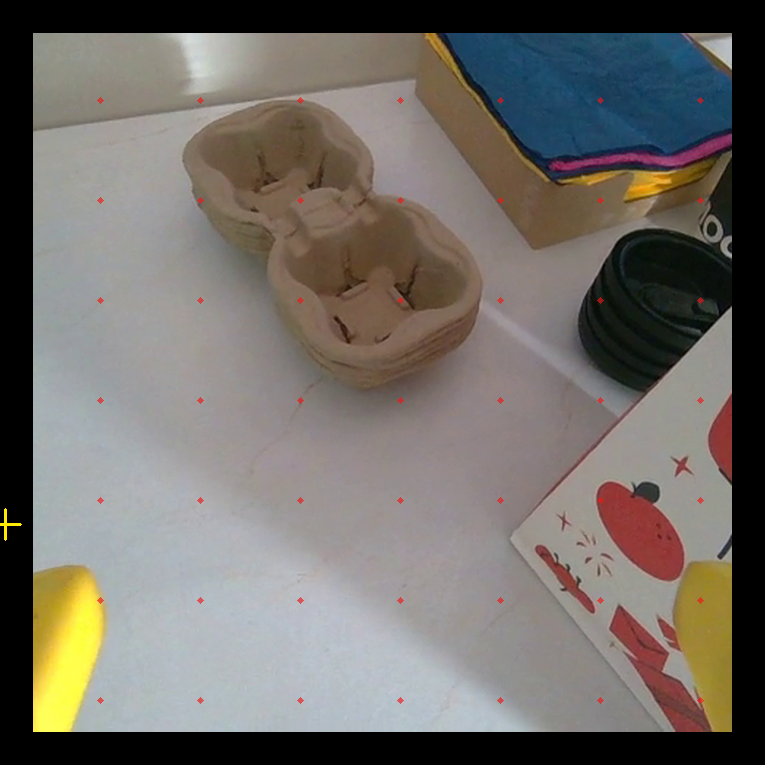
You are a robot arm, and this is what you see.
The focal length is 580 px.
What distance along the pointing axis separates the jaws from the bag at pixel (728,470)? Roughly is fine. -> 60 millimeters
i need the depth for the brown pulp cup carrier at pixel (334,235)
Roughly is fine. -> 331 millimeters
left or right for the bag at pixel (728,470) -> Right
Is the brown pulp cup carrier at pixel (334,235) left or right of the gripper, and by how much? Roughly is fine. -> Left by 28 millimeters
